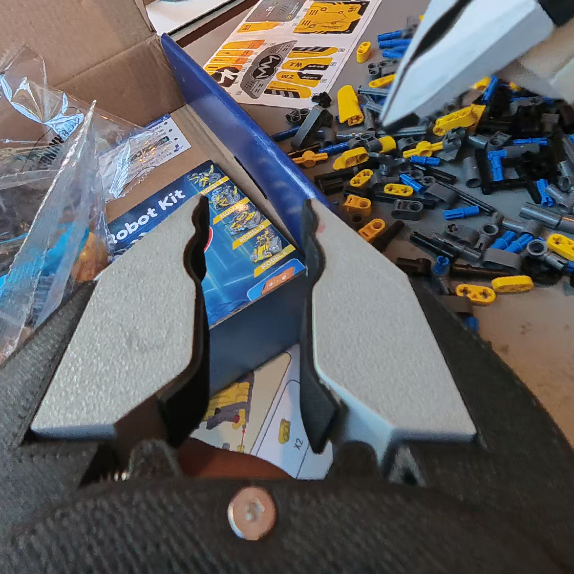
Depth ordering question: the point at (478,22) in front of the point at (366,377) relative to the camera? No
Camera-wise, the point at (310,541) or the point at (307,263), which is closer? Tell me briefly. the point at (310,541)
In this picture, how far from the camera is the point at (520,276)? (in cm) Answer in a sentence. It's 18cm away.
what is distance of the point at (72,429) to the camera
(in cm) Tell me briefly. 6cm from the camera.
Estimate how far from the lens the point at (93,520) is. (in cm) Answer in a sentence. It's 5cm away.
